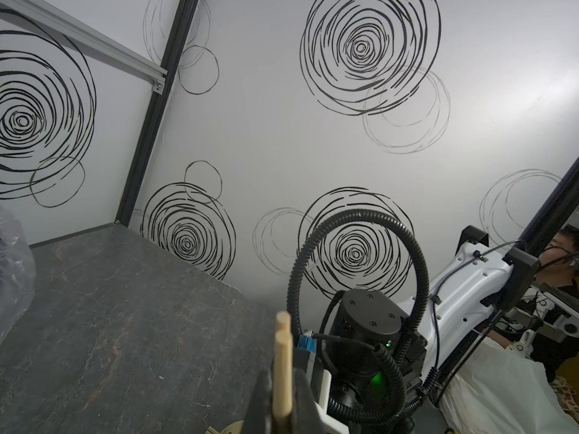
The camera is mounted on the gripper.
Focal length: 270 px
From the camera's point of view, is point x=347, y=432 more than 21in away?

no

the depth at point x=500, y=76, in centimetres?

63.9cm

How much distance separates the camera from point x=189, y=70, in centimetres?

72.9cm

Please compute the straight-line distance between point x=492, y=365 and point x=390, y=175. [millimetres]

517mm

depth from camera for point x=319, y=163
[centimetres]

72.6cm

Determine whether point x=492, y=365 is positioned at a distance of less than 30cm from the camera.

no

